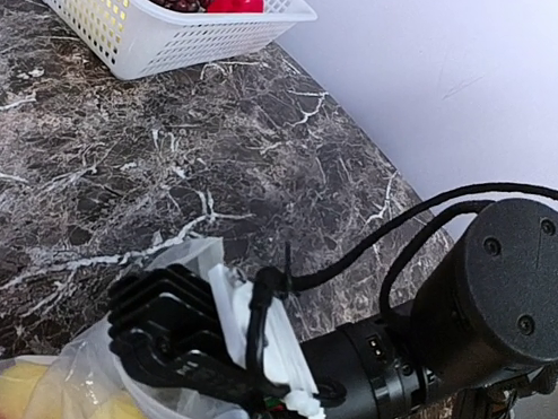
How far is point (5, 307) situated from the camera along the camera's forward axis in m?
0.18

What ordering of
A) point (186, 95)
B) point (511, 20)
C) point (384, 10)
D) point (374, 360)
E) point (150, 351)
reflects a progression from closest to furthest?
point (150, 351), point (374, 360), point (186, 95), point (511, 20), point (384, 10)

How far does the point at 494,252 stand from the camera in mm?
112

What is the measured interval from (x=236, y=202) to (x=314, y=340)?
191 millimetres

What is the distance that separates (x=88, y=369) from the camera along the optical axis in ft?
0.59

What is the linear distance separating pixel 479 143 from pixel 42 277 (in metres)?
0.66

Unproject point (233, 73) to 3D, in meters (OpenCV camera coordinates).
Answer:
(-0.057, -0.176, 0.480)

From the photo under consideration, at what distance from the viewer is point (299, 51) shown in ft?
2.32

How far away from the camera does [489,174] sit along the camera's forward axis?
61.6cm

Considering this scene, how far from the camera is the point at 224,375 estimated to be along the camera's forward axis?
97 mm

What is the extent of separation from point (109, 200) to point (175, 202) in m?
0.06

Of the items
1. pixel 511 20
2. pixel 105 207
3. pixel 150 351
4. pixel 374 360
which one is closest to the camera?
pixel 150 351

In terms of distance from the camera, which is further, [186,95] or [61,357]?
[186,95]

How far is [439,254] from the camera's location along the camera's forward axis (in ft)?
1.79

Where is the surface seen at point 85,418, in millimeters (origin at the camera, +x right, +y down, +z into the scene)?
(-100, 110, 165)

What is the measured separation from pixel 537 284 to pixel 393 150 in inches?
24.18

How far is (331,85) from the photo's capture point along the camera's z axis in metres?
0.70

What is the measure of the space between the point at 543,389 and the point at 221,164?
0.32 metres

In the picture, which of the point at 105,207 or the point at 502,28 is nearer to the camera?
the point at 105,207

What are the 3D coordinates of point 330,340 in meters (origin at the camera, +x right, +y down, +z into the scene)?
(0.025, 0.061, 0.173)

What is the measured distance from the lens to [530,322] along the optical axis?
0.322 feet

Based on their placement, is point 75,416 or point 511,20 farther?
point 511,20

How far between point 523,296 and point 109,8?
0.35m
